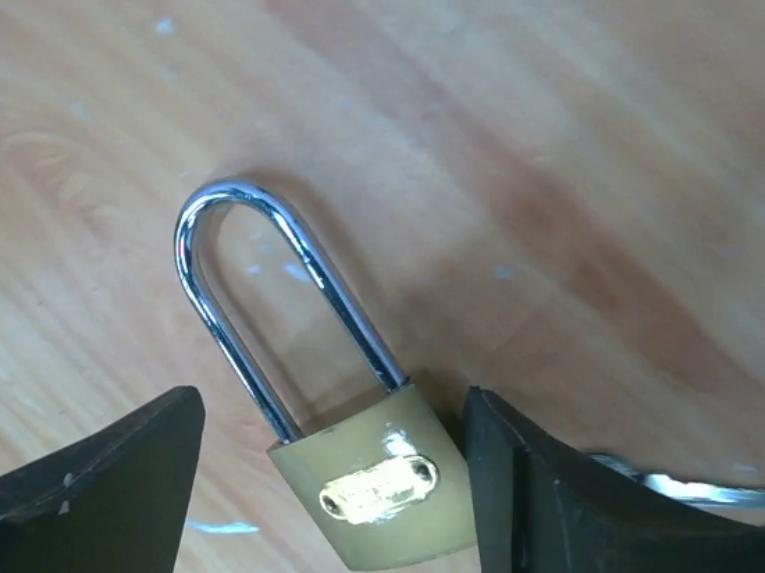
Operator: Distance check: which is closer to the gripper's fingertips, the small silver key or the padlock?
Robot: the padlock
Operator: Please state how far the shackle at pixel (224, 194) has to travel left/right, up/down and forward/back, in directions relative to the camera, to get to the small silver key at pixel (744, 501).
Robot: right: 12.2 cm / down: 7.5 cm / back: 2.4 cm
